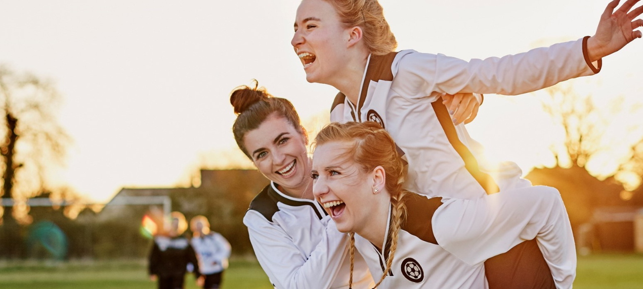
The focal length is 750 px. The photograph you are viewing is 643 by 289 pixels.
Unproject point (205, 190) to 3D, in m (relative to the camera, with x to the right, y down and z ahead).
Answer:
(-5.96, 2.35, 38.57)

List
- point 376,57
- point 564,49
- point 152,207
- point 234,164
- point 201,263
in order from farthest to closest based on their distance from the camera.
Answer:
point 234,164 → point 152,207 → point 201,263 → point 376,57 → point 564,49

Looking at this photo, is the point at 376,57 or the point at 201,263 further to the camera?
the point at 201,263

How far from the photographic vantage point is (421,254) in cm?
305

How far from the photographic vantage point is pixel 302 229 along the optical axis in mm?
3788

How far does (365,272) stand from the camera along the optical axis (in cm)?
378

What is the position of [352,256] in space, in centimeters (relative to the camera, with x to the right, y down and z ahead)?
(14, 50, 332)

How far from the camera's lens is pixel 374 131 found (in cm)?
314

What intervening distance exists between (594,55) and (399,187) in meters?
0.96

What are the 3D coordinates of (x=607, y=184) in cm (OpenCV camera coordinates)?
(1946, 270, 5029)

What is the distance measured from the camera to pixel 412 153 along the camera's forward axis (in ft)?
10.5

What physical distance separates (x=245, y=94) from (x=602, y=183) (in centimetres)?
4814

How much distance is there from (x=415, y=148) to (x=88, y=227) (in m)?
30.6

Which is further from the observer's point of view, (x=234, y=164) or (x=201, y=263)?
(x=234, y=164)

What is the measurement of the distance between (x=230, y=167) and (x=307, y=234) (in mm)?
36984

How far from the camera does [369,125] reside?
3.19 meters

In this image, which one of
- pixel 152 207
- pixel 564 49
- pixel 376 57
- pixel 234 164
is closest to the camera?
pixel 564 49

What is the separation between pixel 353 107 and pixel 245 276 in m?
26.8

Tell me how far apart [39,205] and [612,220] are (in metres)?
34.6

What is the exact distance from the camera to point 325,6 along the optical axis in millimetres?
3425

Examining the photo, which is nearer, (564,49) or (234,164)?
(564,49)

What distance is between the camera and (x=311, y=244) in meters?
3.77

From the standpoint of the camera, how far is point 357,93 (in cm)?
347
